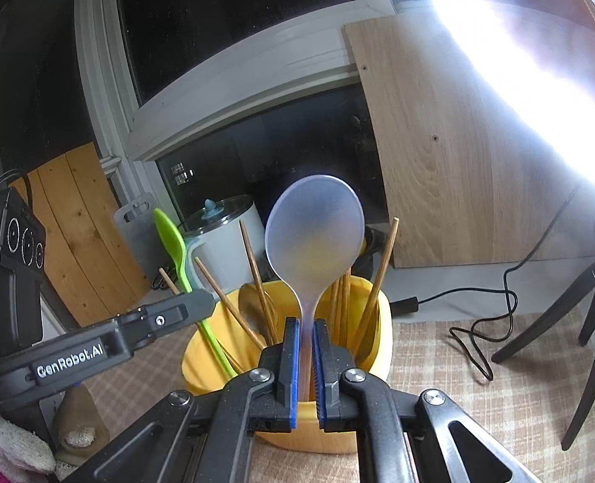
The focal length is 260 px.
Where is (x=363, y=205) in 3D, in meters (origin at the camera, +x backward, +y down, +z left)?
(-0.521, -0.076, -0.135)

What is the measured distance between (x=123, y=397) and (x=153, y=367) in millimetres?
81

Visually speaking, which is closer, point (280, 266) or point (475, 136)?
point (280, 266)

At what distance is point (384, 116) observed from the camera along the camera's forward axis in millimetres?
332

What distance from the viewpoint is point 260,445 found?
208 millimetres

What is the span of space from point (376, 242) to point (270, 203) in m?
0.315

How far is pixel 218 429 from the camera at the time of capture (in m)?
0.053

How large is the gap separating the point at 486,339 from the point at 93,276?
770 mm

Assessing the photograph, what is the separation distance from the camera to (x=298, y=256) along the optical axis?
0.440ft

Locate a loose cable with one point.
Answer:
[479,334]

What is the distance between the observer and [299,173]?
0.540m

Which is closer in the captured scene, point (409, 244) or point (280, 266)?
point (280, 266)

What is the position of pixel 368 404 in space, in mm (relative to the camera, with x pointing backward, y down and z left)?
(-63, 47, -21)

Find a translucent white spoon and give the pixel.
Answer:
(313,242)

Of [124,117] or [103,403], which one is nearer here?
[103,403]

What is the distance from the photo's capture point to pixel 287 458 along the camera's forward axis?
0.621 ft

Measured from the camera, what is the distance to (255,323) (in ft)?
0.735

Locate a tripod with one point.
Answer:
[593,321]

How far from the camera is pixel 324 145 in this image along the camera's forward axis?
488 millimetres

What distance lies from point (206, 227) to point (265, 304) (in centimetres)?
25.4
